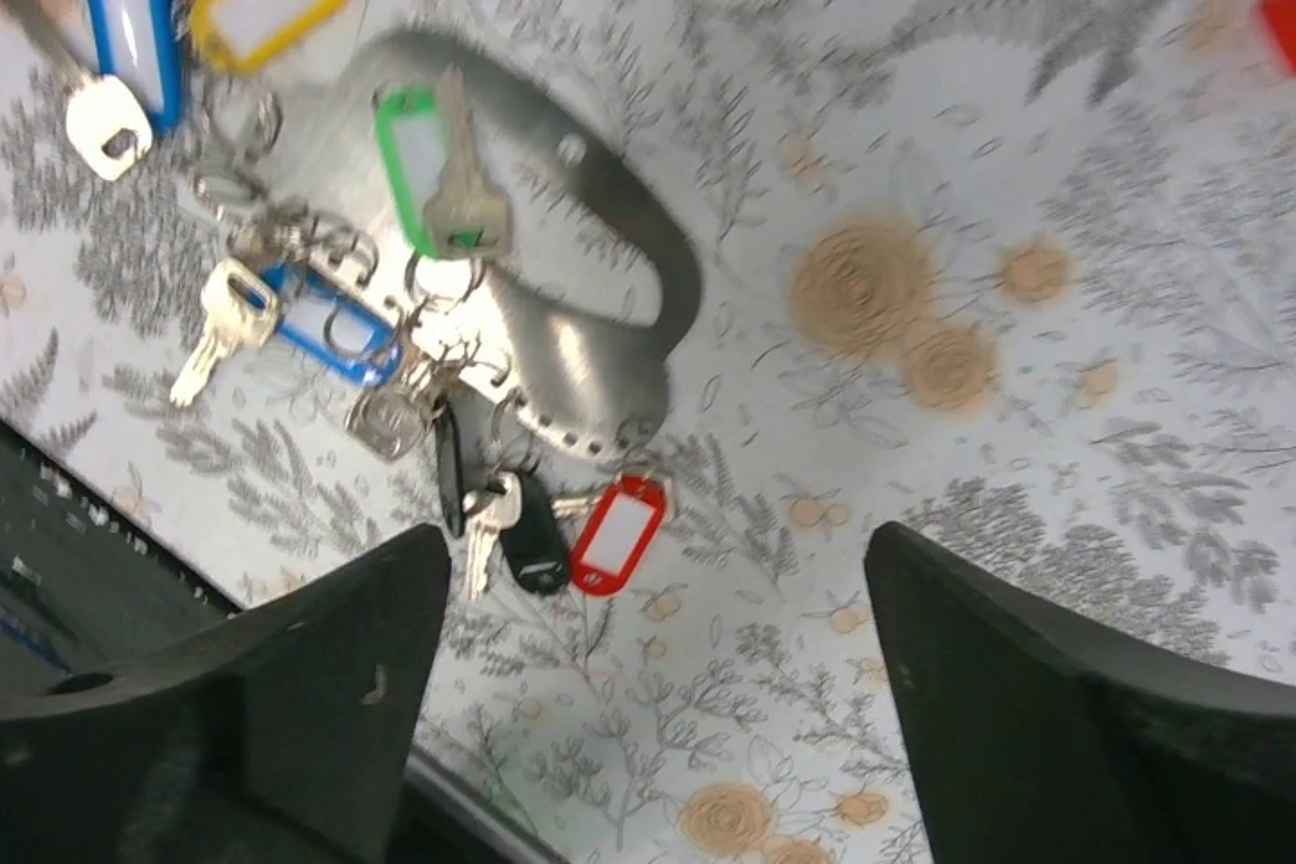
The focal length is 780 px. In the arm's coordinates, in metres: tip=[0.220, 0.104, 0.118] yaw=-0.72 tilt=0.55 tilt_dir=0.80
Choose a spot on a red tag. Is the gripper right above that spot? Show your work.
Red tag: at (623, 522)
Spot straight below the gripper: (650, 388)
Gap right in the picture ≈ -0.009 m
Gap up in the picture ≈ -0.047 m
Picture right, in the arm's axes = (cos(yaw), sin(yaw)) = (cos(-0.72), sin(-0.72)) = (0.752, -0.659)
Picture up, in the arm's axes = (-sin(yaw), cos(yaw)) = (0.659, 0.752)
Move = gap right · picture right + gap up · picture up = -0.009 · (0.752, -0.659) + (-0.047) · (0.659, 0.752) = (-0.038, -0.029) m
Target = tip + move = (0.220, 0.104) + (-0.038, -0.029) = (0.182, 0.075) m
Distance to move = √((-0.038)² + (-0.029)²) = 0.048 m
Lined up (within 0.02 m)? 0.048 ≥ 0.02, so no
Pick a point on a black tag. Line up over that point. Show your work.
Black tag: at (533, 549)
Spot straight below the gripper: (650, 388)
Gap right in the picture ≈ -0.041 m
Gap up in the picture ≈ -0.056 m
Picture right, in the arm's axes = (cos(yaw), sin(yaw)) = (cos(-0.72), sin(-0.72)) = (0.752, -0.659)
Picture up, in the arm's axes = (-sin(yaw), cos(yaw)) = (0.659, 0.752)
Move = gap right · picture right + gap up · picture up = -0.041 · (0.752, -0.659) + (-0.056) · (0.659, 0.752) = (-0.068, -0.015) m
Target = tip + move = (0.220, 0.104) + (-0.068, -0.015) = (0.152, 0.089) m
Distance to move = √((-0.068)² + (-0.015)²) = 0.070 m
Lined up before moving (within 0.02 m)? 0.070 ≥ 0.02, so no
